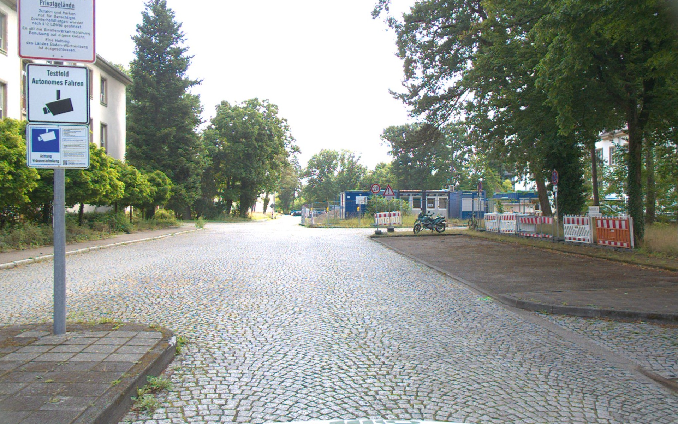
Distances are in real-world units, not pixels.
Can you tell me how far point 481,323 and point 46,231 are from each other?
20151 millimetres

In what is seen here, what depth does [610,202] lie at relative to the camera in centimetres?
3827

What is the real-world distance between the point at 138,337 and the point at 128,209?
3979 cm

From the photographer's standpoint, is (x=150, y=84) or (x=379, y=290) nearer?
(x=379, y=290)

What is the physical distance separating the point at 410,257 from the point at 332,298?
10359mm

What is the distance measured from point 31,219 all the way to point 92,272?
15866 mm

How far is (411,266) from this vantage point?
16.6 meters

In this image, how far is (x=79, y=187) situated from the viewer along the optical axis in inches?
948

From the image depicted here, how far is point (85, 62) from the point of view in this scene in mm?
6052

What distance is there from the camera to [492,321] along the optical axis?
8.49 m

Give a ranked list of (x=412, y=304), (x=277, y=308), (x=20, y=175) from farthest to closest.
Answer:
(x=20, y=175) → (x=412, y=304) → (x=277, y=308)

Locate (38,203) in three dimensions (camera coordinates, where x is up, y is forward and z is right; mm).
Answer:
(202, 23224, -12478)

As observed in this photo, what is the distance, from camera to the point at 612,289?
1052 cm

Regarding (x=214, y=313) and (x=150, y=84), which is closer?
(x=214, y=313)

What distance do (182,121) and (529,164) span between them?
1150 inches

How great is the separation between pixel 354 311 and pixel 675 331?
14.8 ft

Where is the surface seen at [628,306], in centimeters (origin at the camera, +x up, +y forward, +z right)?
(-144, 877, 437)

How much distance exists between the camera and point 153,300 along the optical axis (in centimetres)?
927

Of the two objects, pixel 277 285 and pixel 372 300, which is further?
pixel 277 285

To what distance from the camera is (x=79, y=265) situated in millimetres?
16810

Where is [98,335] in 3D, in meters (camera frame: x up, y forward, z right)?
(-1.27, 5.99, -2.58)

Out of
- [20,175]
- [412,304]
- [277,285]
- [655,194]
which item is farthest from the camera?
[655,194]

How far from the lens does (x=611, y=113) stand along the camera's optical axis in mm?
21294
